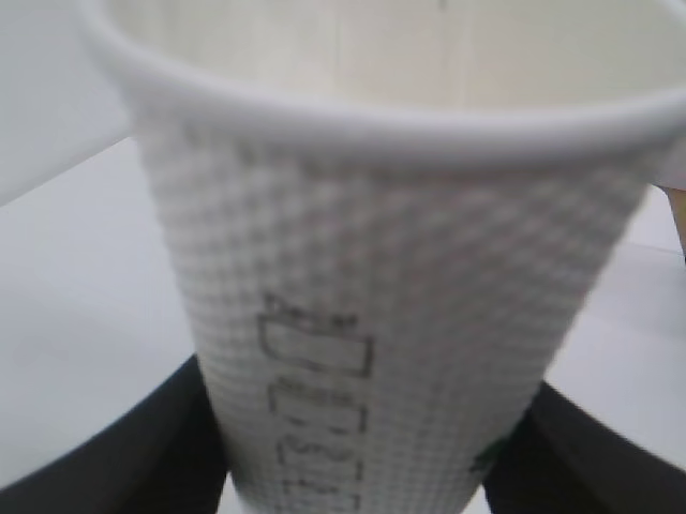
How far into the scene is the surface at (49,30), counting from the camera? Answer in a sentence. Measured from the camera, the surface at (49,30) is 489 millimetres away.
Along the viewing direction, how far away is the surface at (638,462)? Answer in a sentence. The camera is separated from the surface at (638,462) by 72 millimetres.
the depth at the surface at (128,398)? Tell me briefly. The scene depth at the surface at (128,398) is 308 millimetres.
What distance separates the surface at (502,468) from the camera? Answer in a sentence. From the viewpoint of this photo, the surface at (502,468) is 96 millimetres away.
